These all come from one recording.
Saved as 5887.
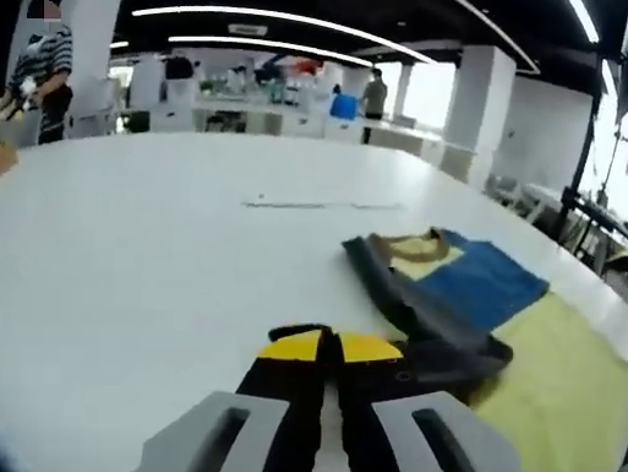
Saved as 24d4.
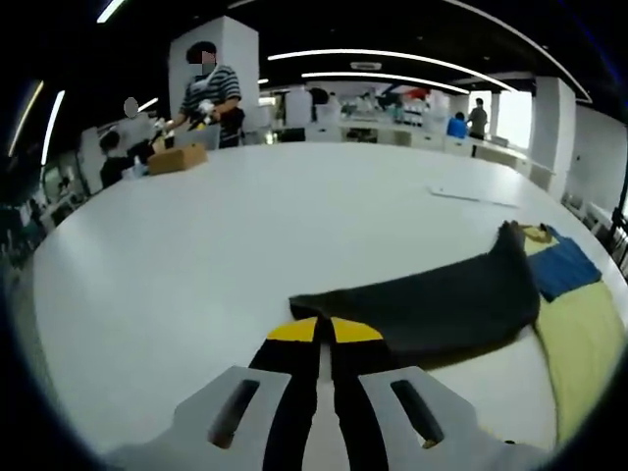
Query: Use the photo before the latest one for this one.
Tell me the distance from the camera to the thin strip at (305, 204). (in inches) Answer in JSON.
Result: {"result_in": 16.3}
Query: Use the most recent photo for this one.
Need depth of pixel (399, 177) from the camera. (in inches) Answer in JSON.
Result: {"result_in": 19.2}
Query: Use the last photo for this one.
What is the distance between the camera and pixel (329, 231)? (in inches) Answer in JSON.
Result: {"result_in": 11.7}
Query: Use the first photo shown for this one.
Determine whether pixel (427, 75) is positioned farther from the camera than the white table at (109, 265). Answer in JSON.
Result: {"result": true}
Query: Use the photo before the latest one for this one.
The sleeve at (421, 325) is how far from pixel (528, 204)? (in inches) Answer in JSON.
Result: {"result_in": 95.4}
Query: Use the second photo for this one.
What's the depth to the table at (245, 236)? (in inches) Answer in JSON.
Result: {"result_in": 11.7}
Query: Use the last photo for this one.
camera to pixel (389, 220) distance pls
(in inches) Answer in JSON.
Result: {"result_in": 12.4}
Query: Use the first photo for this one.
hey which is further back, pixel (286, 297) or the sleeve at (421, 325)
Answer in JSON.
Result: {"result": "pixel (286, 297)"}
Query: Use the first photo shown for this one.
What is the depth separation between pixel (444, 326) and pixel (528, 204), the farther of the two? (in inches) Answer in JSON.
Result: {"result_in": 60.9}
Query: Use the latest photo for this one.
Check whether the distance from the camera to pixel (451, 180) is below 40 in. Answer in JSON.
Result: {"result": true}
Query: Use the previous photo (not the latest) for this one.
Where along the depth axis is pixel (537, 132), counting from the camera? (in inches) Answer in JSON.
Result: {"result_in": 109.8}
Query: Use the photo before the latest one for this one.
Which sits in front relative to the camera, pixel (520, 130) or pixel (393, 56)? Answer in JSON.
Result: {"result": "pixel (520, 130)"}
